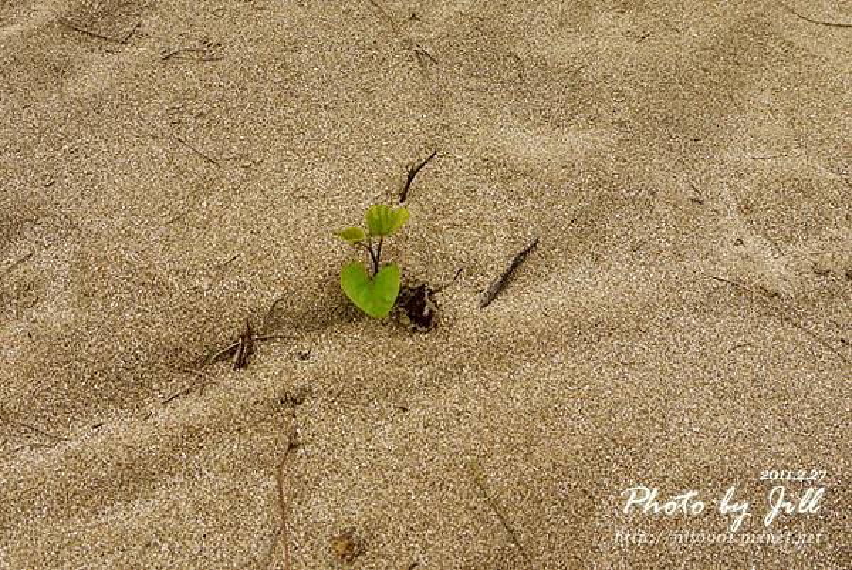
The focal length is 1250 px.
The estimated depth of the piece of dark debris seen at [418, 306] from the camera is 66.0 centimeters.
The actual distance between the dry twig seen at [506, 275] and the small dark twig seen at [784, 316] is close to 14.9 centimeters.
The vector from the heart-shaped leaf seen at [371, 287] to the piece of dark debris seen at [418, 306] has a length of 3.4 centimeters.
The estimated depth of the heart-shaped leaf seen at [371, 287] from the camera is 63.8 centimeters.
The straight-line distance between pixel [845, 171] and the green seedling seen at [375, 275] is 28.7 centimeters.
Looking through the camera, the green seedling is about 65.2 centimeters away.
